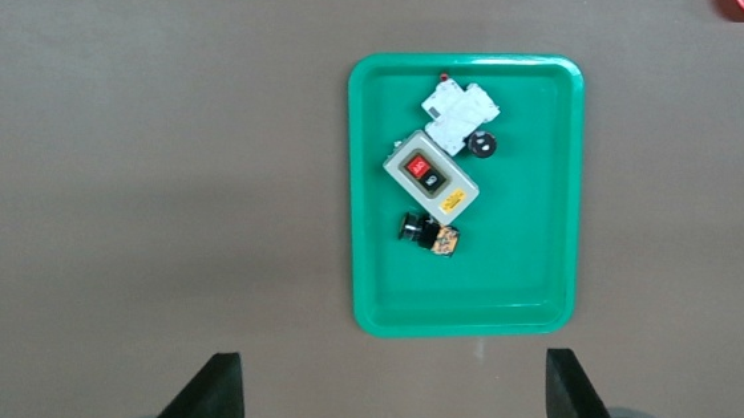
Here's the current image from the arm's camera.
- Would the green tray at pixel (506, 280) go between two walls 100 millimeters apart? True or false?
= false
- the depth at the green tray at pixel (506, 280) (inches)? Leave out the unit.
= 24.9
